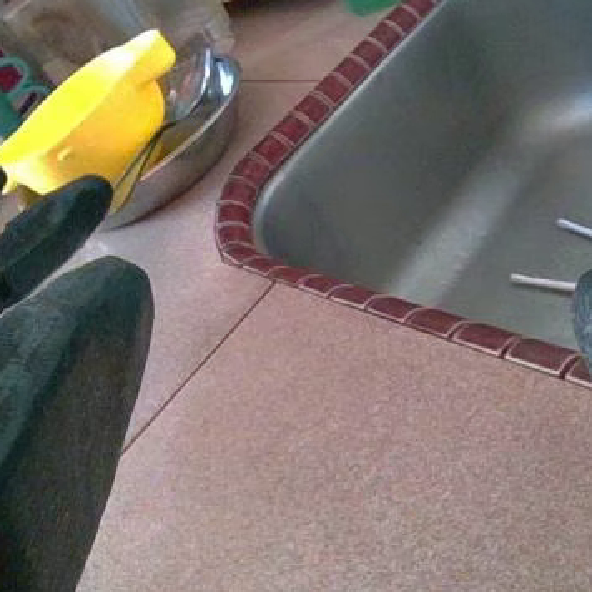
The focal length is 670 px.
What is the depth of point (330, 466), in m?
0.194
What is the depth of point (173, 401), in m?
0.248
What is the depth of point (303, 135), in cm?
37.6
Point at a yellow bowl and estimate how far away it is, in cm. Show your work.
Position in the image: (103, 112)
Edges: (32, 191), (172, 51)
Size in the image = √((172 - 32)² + (191 - 51)²) = 198 px
Actual size ≈ 11.4 cm
Distance from the camera = focal length · actual size / size in the image = 670 · 11.4 / 198 = 38.6 cm
